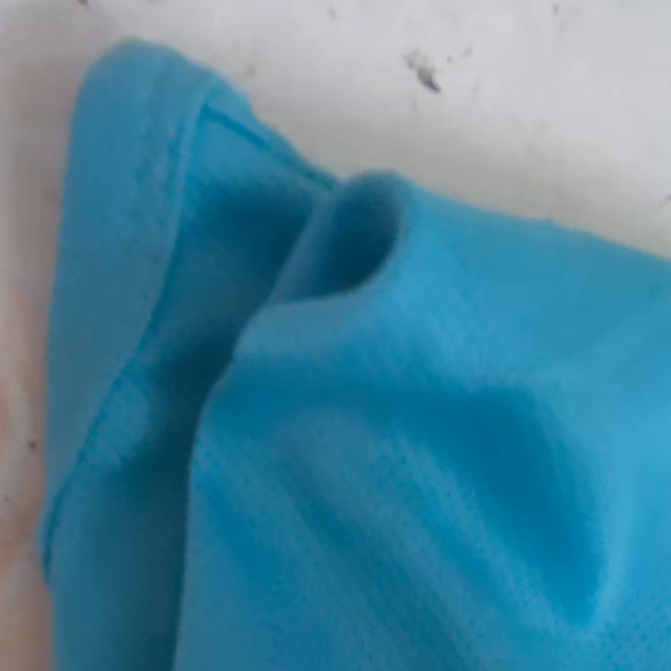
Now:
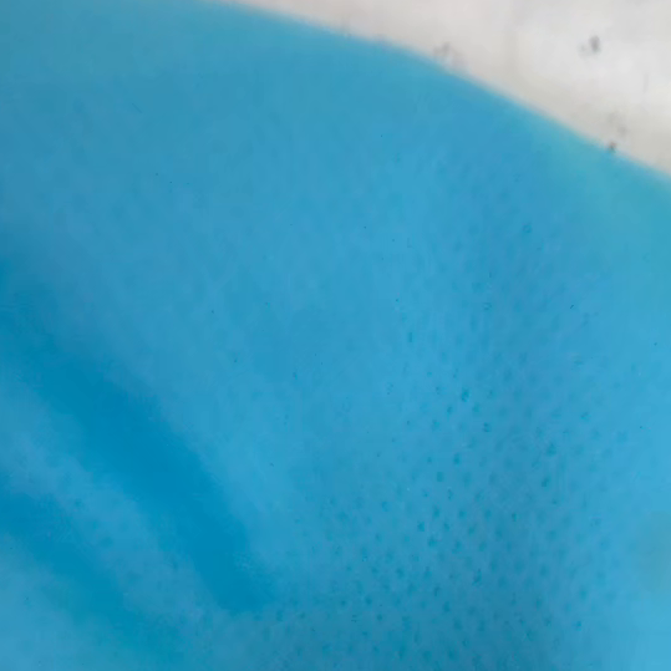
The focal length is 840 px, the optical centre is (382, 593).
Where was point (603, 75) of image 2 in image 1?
out of view
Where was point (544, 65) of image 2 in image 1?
out of view
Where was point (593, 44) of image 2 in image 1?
out of view
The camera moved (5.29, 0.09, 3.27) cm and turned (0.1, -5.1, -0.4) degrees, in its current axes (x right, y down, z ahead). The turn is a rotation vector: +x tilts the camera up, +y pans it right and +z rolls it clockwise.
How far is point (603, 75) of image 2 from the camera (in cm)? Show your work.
Same point in image 1: out of view, so can't triangulate
Depth ≈ 10.9 cm
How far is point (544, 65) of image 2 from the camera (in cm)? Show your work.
Same point in image 1: out of view, so can't triangulate
Depth ≈ 10.6 cm
